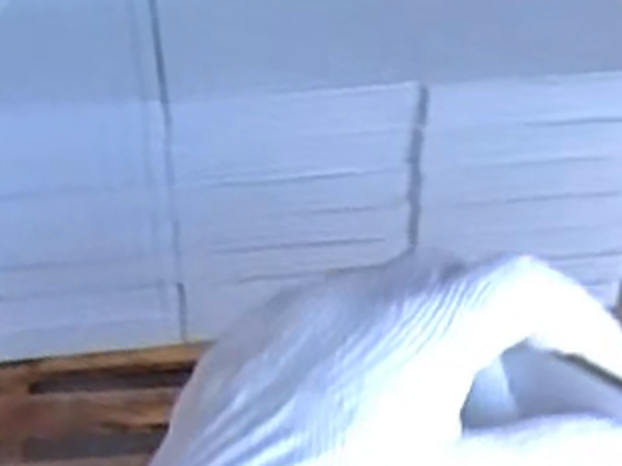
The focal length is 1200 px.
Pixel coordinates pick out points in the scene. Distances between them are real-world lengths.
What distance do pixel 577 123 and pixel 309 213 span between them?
13.89 inches

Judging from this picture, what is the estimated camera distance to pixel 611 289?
1656 mm

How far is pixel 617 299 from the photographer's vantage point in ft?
5.480

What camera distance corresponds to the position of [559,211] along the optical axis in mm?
1551

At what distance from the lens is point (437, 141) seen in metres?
1.466

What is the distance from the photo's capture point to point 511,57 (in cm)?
156.0

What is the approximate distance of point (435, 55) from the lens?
152.6cm

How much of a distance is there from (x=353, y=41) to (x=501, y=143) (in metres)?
0.229

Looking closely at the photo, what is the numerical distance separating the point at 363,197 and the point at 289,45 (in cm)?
21.3

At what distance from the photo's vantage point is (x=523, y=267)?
30.8cm

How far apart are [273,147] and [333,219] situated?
5.32 inches

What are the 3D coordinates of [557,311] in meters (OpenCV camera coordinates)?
(0.065, 0.021, 0.317)

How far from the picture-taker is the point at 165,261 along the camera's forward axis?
1538 mm

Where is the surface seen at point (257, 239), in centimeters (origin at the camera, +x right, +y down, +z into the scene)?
(-6.8, 0.8, 152.4)

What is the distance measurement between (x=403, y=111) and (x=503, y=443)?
1.183 metres

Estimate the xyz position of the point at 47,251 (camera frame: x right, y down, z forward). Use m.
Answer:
(-0.327, 0.022, 1.504)

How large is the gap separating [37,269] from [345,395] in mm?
1278

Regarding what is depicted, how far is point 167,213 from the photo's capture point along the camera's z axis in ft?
4.860
